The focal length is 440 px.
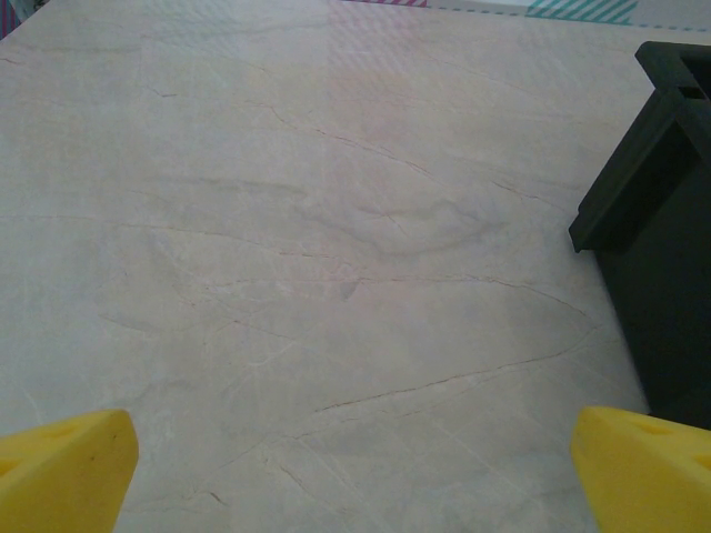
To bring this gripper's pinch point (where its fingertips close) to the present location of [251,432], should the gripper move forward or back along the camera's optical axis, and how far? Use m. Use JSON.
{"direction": "forward", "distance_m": 0.054}

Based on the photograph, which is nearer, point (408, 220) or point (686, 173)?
point (686, 173)

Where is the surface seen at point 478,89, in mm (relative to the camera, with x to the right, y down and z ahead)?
(84, -116, 282)

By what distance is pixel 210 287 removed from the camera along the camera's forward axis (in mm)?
181

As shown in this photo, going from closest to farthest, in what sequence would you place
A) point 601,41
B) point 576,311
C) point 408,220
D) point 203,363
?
1. point 203,363
2. point 576,311
3. point 408,220
4. point 601,41

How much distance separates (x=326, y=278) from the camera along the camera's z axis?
186 millimetres

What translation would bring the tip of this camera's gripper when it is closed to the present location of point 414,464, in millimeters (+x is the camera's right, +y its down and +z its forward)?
(21, 29, 50)

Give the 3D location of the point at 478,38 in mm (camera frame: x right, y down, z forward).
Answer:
(97, -173, 325)

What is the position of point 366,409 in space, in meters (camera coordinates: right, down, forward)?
(0.006, 0.050, 0.153)

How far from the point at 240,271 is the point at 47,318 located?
0.076 meters

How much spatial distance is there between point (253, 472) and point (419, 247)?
0.115 meters

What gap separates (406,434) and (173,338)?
0.093 meters

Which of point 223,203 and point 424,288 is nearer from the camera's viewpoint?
point 424,288

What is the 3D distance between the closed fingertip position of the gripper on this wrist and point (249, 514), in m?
0.064

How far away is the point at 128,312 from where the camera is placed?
0.172 metres

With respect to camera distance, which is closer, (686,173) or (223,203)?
(686,173)

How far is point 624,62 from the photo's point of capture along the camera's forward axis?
0.312 meters

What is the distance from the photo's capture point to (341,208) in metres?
0.212

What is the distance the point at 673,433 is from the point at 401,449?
0.282 ft

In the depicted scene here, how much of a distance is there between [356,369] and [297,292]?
0.041 meters

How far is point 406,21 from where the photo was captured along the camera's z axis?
337mm

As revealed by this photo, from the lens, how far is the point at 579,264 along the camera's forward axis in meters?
0.197

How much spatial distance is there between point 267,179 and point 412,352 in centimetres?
11.6

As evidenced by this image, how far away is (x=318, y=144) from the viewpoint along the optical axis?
0.789 ft

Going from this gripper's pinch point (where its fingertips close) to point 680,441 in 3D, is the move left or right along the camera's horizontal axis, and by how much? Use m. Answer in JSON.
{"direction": "right", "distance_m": 0.055}

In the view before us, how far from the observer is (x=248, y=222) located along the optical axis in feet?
0.668

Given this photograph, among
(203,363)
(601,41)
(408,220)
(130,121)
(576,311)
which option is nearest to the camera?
(203,363)
